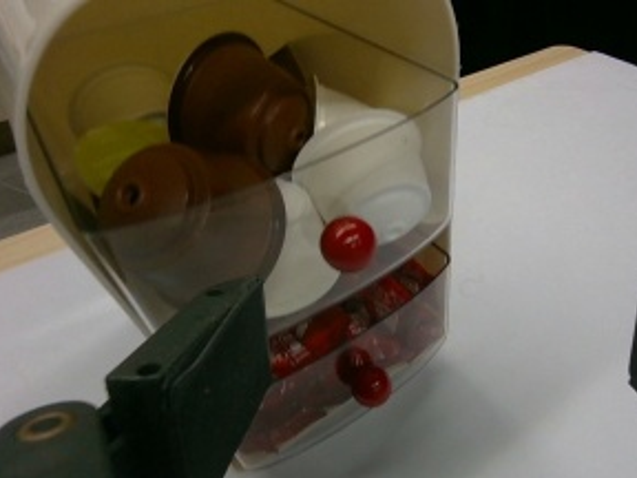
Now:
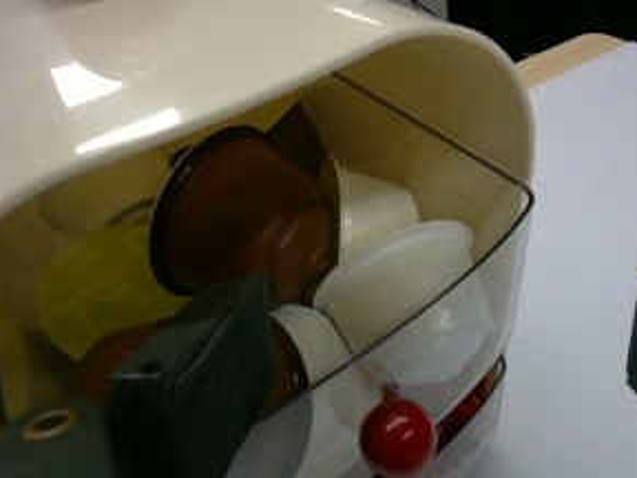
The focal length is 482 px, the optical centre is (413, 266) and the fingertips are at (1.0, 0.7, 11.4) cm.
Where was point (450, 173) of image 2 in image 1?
[400, 90]
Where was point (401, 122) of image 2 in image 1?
[361, 48]
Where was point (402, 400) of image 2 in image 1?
[350, 216]
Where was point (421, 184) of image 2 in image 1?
[378, 100]
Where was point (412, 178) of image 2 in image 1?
[372, 95]
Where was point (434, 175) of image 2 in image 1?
[389, 93]
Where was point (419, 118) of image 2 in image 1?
[371, 39]
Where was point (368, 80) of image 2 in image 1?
[339, 19]
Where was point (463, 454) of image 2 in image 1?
[416, 350]
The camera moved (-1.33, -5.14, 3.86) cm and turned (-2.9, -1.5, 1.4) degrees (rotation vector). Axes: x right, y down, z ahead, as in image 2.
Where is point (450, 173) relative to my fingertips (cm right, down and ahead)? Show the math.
Match in image 1: (400, 90)
Lens distortion: small
Corrected for the turn = (400, 90) rotated by (2.9, 1.5, -1.4) degrees = (408, 62)
Parallax in y = 62 - 173 = -111 px
Pixels from centre = 62 - 266 = -204 px
Depth = (focal length * move down - pixels from centre * move ahead) / parallax = (482 * (-5.14) - (-204) * 3.86) / (-111) = (-2477.48 - (-787.44)) / (-111) = -1690.04 / (-111) = 15.2 cm
Right of the camera = (x - centre x) * depth / focal length = (450 - 413) * 15.2 / 482 = 1.2 cm
Down from the camera = (y - centre y) * depth / focal length = (173 - 266) * 15.2 / 482 = -2.9 cm
Offset = (right, down, depth) - fingertips = (1.2, -2.9, 15.2) - (1.0, 0.7, 11.4) = (0.2, -3.6, 3.8) cm
Between the fingers? no
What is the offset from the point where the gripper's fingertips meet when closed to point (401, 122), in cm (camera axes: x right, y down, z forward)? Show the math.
Match in image 1: (361, 48)
Lens distortion: small
Corrected for the turn = (361, 48) rotated by (2.9, 1.5, -1.4) degrees = (367, 20)
Parallax in y = 20 - 122 = -102 px
Pixels from centre = 20 - 266 = -246 px
Depth = (focal length * move down - pixels from centre * move ahead) / parallax = (482 * (-5.14) - (-246) * 3.86) / (-102) = (-2477.48 - (-949.56)) / (-102) = -1527.92 / (-102) = 15.0 cm
Right of the camera = (x - centre x) * depth / focal length = (401 - 413) * 15.0 / 482 = -0.4 cm
Down from the camera = (y - centre y) * depth / focal length = (122 - 266) * 15.0 / 482 = -4.5 cm
Offset = (right, down, depth) - fingertips = (-0.4, -4.5, 15.0) - (1.0, 0.7, 11.4) = (-1.4, -5.2, 3.6) cm
Between the fingers? no
